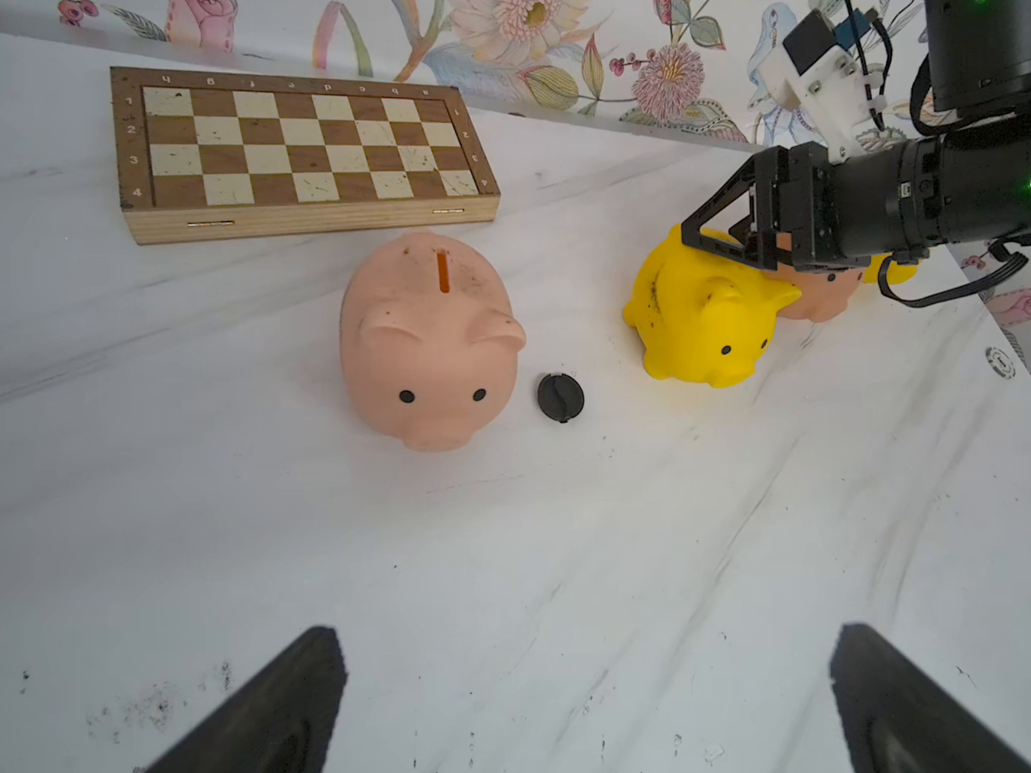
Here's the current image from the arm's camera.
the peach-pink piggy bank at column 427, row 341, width 9.8 cm
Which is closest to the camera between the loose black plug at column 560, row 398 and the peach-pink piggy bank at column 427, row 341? the peach-pink piggy bank
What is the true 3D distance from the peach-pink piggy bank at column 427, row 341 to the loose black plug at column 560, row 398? 14.0 cm
